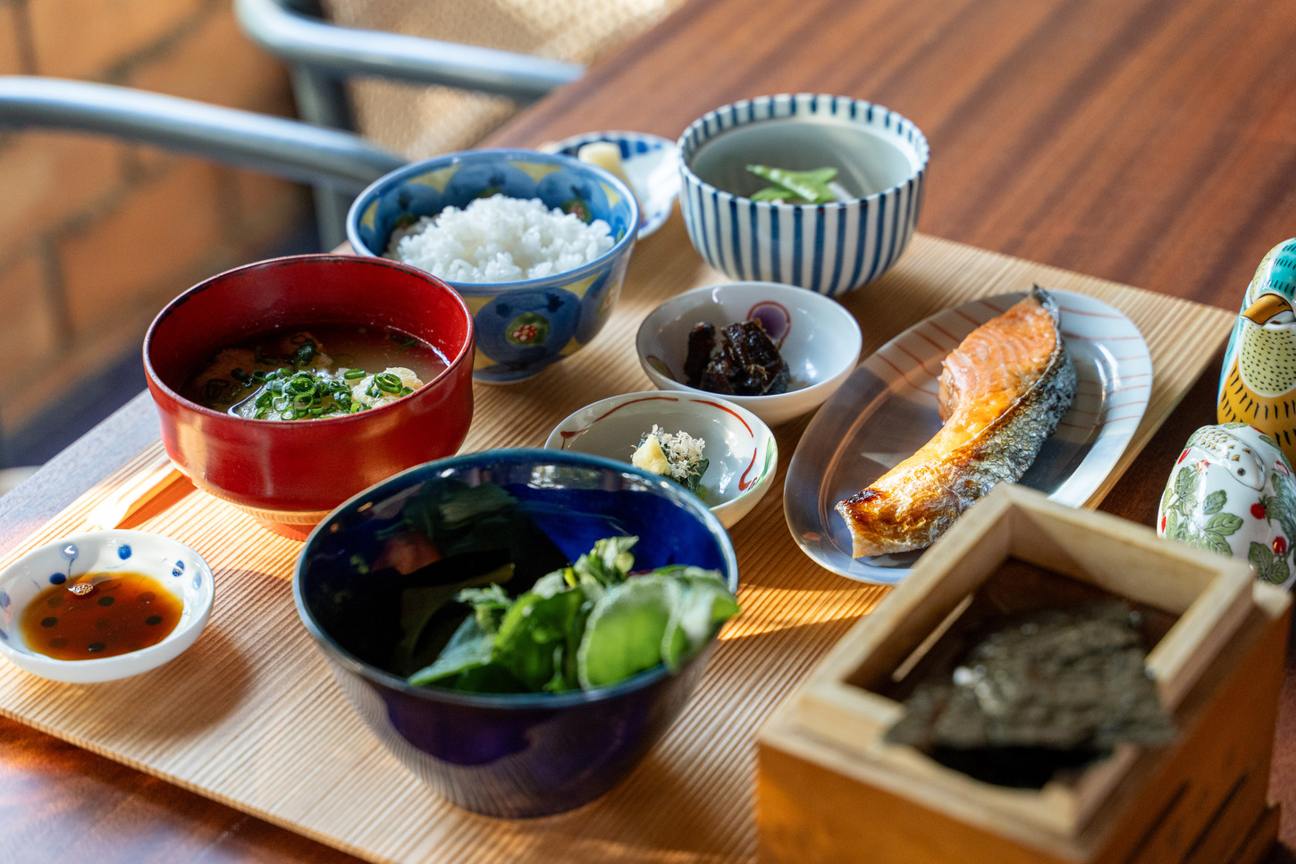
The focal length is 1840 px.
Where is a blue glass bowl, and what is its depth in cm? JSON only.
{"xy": [511, 725], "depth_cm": 55.0}
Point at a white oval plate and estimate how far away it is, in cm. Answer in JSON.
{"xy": [913, 420], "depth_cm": 76.0}
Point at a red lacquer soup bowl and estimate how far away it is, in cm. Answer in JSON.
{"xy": [323, 444], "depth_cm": 65.4}
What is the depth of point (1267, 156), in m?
0.94
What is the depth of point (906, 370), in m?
0.78
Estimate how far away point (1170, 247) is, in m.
0.88
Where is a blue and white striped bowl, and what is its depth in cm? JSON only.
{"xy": [803, 228], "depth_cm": 79.2}
